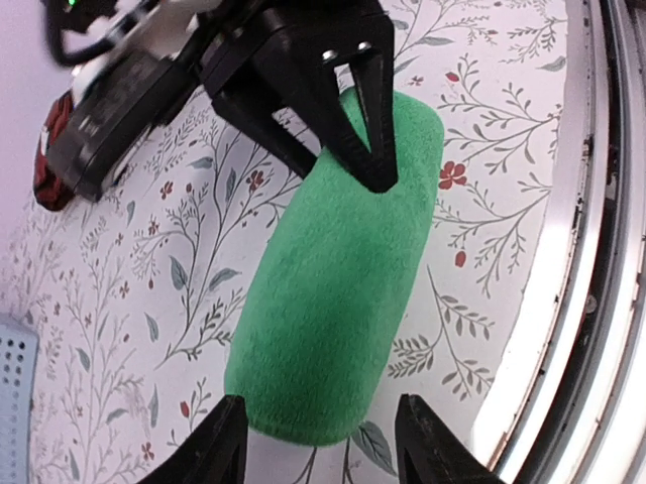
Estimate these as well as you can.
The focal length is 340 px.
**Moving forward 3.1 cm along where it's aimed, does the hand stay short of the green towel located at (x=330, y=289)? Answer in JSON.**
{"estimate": true}

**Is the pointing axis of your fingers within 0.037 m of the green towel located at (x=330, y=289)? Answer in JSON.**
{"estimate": true}

